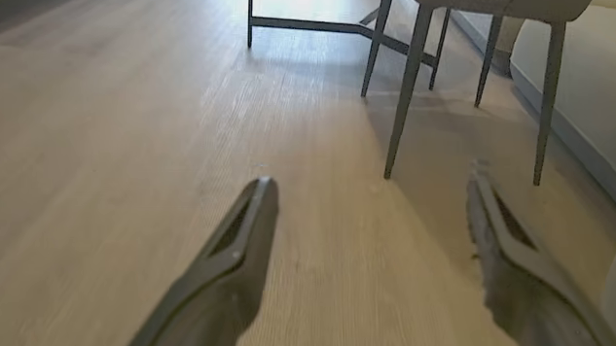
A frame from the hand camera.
Given the surface at (232, 41) and the wood floor @ (56, 182), return the one farther from the camera.

The surface at (232, 41).

What's the depth of the surface at (551, 211) in this frame? Roughly is fine.

About 1.0 m.

With the surface at (48, 37) as zero, what's the depth of the surface at (290, 4)? Roughly is fine.

About 0.7 m.

What's the camera depth reading for the surface at (171, 49)? Roughly is fine.

About 1.8 m.

Determine the distance from the surface at (48, 37) to the wood floor @ (56, 182). Roughly is fine.

About 1.0 m.

how far away is the surface at (80, 113) from the camera in this shot
Roughly is fine.

About 1.3 m.

Estimate the camera's range to the surface at (319, 83). Roughly is fine.

About 1.6 m.

